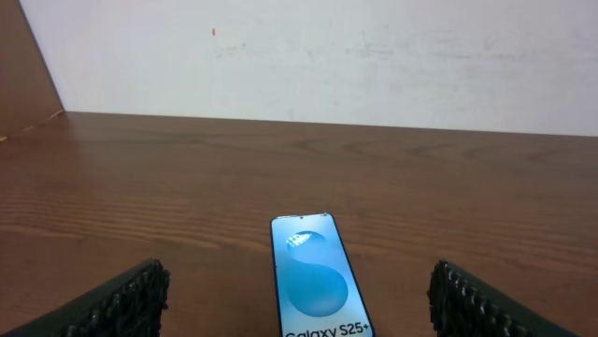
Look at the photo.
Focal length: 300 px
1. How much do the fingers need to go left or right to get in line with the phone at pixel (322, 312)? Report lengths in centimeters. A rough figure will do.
right by 2 cm
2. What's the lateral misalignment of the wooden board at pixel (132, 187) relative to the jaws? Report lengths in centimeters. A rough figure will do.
left by 23 cm
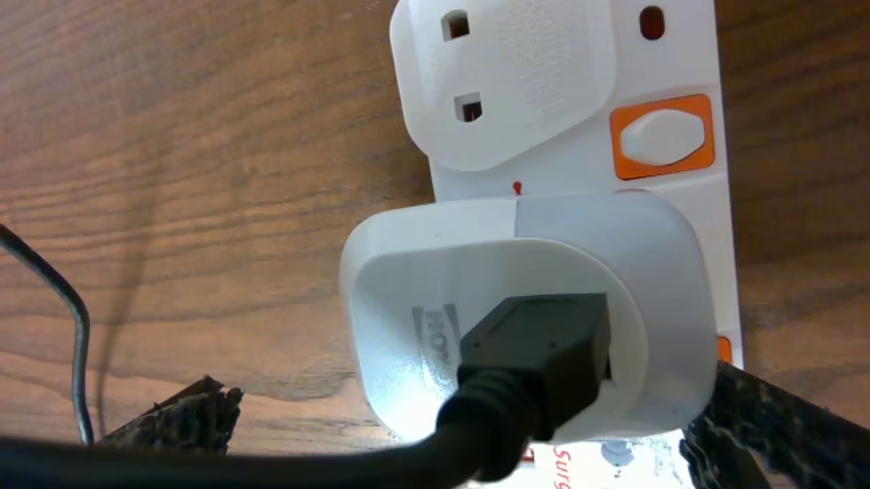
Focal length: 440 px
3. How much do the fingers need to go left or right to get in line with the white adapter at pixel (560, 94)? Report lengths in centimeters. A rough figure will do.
right by 3 cm
